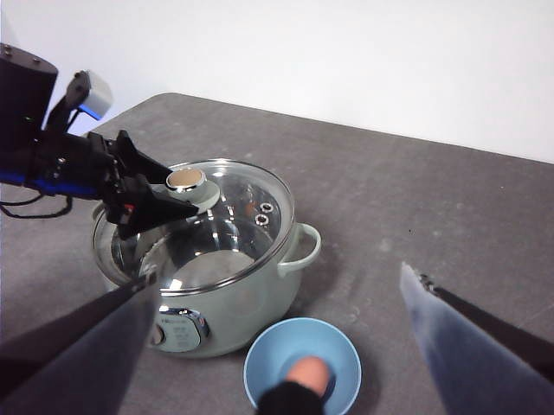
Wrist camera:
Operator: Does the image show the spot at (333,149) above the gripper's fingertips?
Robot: yes
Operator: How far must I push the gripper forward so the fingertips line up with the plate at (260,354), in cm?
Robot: roughly 22.3 cm
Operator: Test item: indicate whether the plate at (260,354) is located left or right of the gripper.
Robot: left
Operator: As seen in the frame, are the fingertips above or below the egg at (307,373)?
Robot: above
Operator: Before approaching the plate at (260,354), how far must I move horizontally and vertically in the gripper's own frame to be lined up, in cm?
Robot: 2.4 cm to the left / 23.3 cm down
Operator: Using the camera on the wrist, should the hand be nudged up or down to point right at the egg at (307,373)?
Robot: down
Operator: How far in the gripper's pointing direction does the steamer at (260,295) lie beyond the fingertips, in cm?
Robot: roughly 24.2 cm
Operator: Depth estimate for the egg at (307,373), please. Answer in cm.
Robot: roughly 40.8 cm
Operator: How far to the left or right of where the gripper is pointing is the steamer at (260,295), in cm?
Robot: 2.4 cm to the left
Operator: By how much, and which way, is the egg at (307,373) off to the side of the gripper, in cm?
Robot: 2.5 cm to the right
